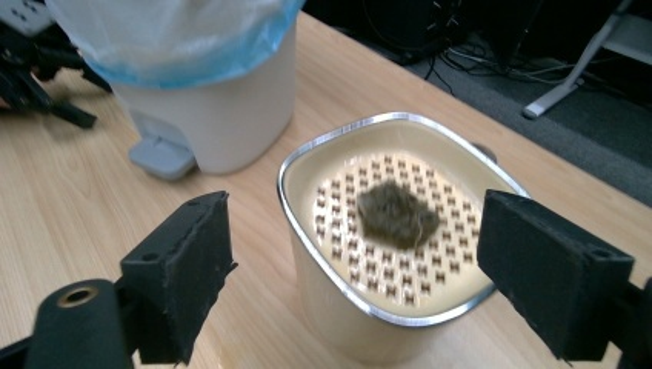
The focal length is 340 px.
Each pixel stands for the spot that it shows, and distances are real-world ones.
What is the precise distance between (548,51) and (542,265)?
2.26m

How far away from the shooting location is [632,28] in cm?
145.4

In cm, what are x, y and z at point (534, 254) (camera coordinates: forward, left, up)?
(7.4, -4.6, -1.6)

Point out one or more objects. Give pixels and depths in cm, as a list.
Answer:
- container (346, 339): 23.6 cm

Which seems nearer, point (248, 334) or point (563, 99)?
point (248, 334)

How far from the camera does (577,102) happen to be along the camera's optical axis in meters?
1.68

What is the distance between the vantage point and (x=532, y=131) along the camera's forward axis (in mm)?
1508

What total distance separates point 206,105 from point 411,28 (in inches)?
62.03

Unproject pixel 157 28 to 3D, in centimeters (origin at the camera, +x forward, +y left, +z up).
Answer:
(23.3, 11.8, 10.9)

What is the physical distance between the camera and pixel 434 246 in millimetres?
218

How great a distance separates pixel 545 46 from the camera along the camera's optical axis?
1.82m

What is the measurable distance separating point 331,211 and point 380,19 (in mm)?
1685

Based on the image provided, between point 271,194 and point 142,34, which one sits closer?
point 142,34

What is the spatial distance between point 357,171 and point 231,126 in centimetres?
14.9

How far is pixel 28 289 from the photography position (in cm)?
28.6

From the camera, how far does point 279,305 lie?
289 millimetres

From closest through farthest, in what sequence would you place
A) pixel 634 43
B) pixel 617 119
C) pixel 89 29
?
pixel 89 29 < pixel 634 43 < pixel 617 119

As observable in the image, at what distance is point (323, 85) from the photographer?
1.662 ft
